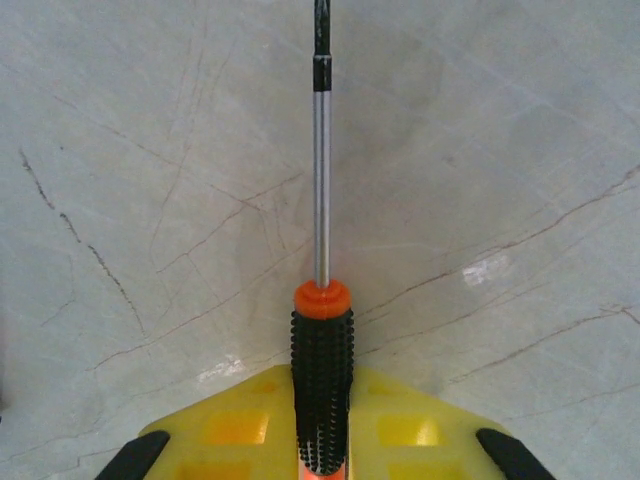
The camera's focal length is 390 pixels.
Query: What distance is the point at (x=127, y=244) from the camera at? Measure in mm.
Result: 82 millimetres
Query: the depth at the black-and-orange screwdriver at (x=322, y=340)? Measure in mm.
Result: 78 millimetres
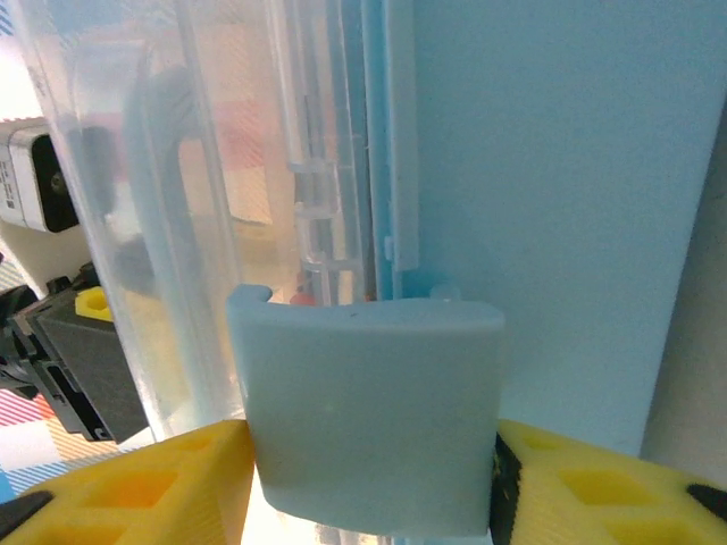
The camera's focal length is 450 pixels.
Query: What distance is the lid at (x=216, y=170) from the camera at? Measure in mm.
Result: 87 millimetres
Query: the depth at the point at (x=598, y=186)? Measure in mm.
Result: 79 millimetres
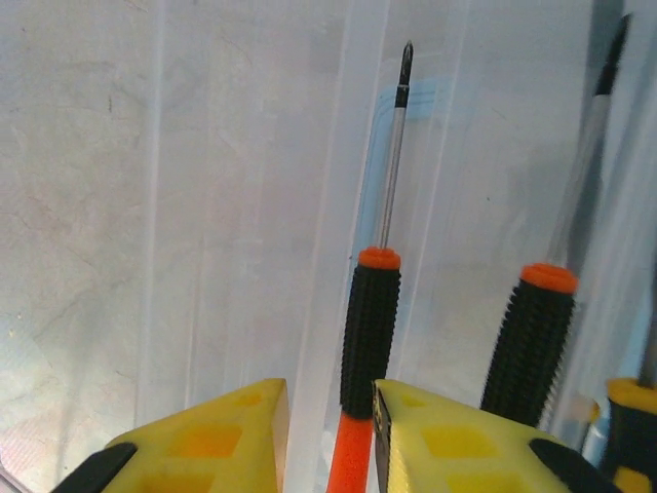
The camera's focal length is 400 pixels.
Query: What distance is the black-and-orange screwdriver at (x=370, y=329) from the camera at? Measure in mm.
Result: 107 millimetres
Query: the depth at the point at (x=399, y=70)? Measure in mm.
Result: 208 millimetres
